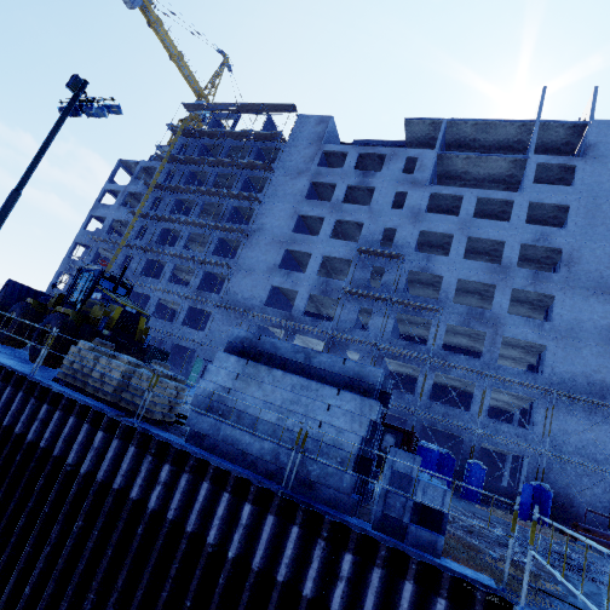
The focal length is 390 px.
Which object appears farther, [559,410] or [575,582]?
[559,410]

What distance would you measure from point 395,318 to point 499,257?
11.9 meters

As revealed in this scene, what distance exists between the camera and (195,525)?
7543mm

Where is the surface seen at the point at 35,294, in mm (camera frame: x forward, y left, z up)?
(19221, 13593, 535)

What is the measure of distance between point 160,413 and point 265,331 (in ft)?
94.2

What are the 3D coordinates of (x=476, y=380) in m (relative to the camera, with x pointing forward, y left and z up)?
(28.99, -12.61, -5.55)

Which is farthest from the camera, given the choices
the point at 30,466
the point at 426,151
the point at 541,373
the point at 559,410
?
the point at 426,151

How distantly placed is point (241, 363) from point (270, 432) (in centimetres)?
176

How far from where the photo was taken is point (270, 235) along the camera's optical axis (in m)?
39.1

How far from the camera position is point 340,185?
38768mm

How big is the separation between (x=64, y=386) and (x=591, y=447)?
98.9 feet

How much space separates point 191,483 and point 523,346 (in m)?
31.1

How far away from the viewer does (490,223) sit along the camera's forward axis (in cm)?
3289

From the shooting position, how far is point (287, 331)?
1370 inches

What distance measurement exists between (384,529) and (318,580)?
140 cm

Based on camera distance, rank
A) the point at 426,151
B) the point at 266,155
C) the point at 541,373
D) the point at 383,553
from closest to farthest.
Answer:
the point at 383,553 → the point at 541,373 → the point at 426,151 → the point at 266,155

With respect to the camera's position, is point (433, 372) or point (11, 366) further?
point (433, 372)

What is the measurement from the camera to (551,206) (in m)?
33.0

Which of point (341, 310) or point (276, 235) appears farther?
point (276, 235)

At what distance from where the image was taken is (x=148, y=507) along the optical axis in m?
7.90

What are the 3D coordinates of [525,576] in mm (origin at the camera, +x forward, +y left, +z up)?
(5746, -3184, -3917)

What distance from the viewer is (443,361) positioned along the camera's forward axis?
93.3 ft

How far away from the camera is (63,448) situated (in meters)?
9.07
